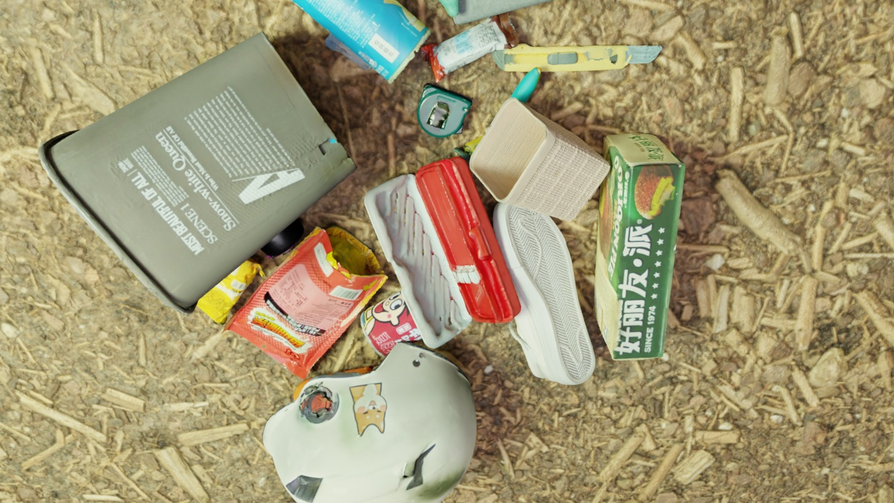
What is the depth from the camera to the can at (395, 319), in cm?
80.4
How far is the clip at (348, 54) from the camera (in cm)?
68.4
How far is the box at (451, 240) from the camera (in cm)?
72.4
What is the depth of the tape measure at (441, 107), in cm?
71.1
